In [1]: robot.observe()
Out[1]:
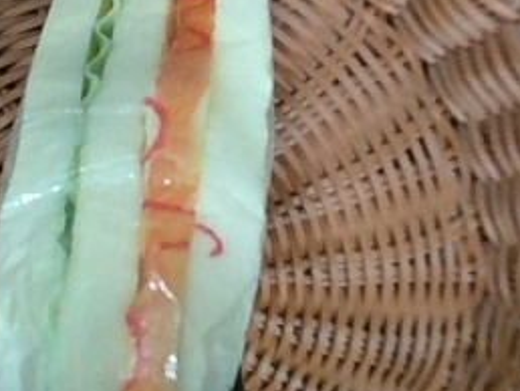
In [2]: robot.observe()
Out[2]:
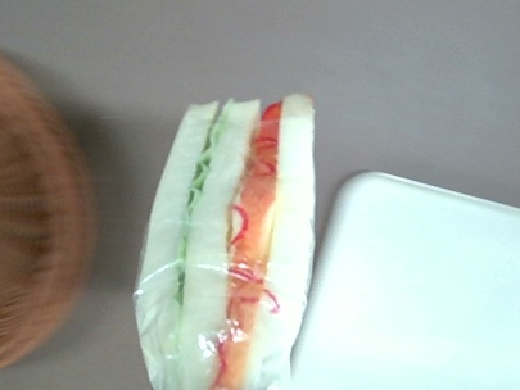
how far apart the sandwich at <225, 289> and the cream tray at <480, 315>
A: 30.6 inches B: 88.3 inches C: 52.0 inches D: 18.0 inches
D
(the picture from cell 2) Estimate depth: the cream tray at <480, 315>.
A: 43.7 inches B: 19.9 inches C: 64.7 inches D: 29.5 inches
B
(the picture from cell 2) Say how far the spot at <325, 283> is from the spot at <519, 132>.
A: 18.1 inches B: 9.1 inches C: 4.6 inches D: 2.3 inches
B
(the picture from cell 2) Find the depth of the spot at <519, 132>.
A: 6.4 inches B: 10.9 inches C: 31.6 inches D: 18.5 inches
D
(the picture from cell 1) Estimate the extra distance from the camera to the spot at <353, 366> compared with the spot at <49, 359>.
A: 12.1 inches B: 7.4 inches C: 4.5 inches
C
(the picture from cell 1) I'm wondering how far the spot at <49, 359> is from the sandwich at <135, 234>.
1.0 inches
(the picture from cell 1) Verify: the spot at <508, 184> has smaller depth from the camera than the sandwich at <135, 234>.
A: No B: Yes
A
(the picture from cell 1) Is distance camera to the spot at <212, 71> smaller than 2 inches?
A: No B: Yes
A
